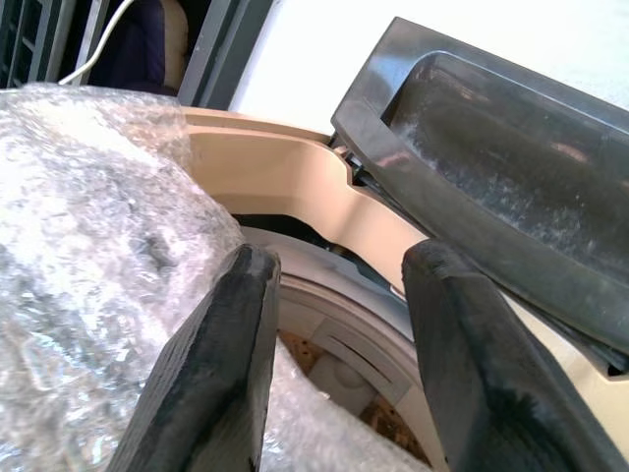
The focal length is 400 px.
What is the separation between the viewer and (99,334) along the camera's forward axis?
0.378 feet

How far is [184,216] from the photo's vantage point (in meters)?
0.17

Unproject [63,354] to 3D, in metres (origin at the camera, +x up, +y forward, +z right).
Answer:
(-0.034, 0.108, -0.070)

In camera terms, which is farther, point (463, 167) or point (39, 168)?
point (463, 167)

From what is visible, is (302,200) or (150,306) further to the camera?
(302,200)

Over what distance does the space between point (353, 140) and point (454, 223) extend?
144 mm

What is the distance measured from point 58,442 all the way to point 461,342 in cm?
10.2

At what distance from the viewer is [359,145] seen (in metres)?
0.44

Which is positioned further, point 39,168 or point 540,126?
point 540,126

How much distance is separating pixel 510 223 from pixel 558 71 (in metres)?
0.24

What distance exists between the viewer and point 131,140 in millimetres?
221

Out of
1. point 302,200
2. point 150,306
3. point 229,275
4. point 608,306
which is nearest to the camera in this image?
point 229,275

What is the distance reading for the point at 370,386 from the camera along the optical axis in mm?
486

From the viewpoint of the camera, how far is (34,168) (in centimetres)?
15.4

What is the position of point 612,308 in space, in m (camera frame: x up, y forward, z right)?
(-0.061, 0.311, 0.232)

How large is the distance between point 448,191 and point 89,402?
0.35 meters

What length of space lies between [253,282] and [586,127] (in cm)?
39.2

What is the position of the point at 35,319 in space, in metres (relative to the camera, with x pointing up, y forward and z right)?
(-0.025, 0.111, -0.080)

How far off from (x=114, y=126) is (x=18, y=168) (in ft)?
0.26

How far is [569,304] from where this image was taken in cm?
32.7

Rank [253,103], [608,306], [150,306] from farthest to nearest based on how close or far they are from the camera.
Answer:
[253,103] > [608,306] > [150,306]

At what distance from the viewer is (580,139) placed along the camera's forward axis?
1.166ft

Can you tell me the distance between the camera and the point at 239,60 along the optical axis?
2.426ft
